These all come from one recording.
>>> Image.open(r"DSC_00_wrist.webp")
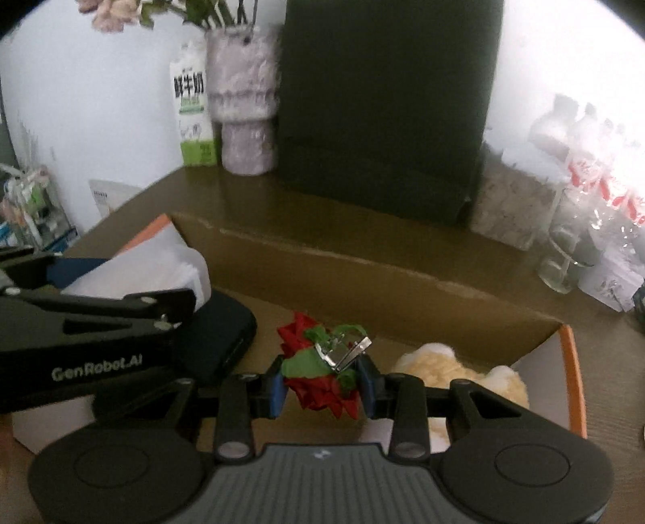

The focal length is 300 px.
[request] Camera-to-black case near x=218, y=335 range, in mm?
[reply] roughly 202mm
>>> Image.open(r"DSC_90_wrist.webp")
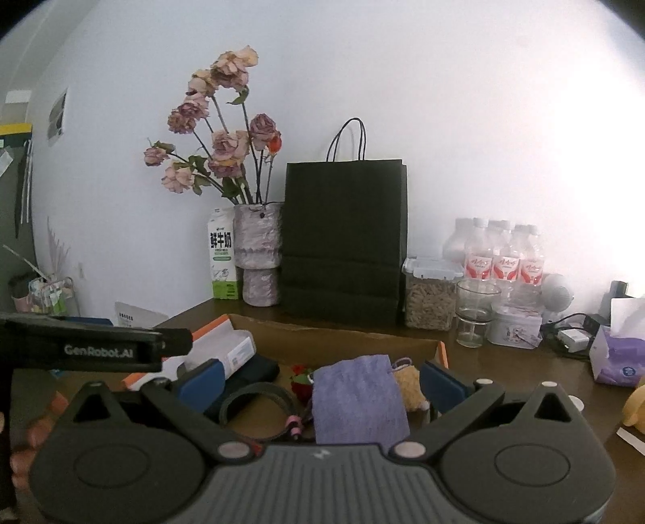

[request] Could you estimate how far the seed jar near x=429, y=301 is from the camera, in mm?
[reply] roughly 556mm
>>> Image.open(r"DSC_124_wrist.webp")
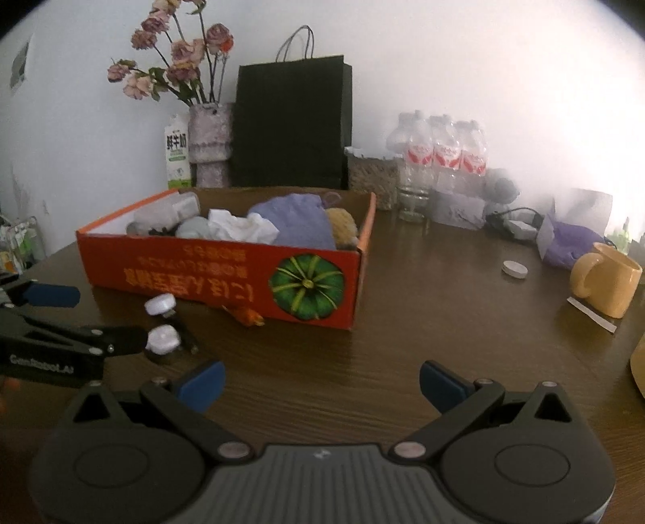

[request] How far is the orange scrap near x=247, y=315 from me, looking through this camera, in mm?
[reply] roughly 247mm
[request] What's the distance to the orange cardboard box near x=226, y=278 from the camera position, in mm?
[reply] roughly 244mm
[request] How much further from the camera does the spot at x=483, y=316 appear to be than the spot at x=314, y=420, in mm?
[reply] roughly 102mm
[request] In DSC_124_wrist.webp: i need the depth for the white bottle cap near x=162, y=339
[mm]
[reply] roughly 212mm
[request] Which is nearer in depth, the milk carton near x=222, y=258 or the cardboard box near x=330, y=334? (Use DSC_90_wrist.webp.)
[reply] the cardboard box
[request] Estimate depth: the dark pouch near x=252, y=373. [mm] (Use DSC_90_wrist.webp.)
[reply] roughly 384mm
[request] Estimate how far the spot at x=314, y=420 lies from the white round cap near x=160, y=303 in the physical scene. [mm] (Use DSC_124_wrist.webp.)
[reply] roughly 176mm
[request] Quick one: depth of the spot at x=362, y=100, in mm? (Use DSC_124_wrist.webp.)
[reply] roughly 595mm
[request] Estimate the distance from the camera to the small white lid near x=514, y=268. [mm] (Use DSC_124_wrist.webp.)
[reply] roughly 364mm
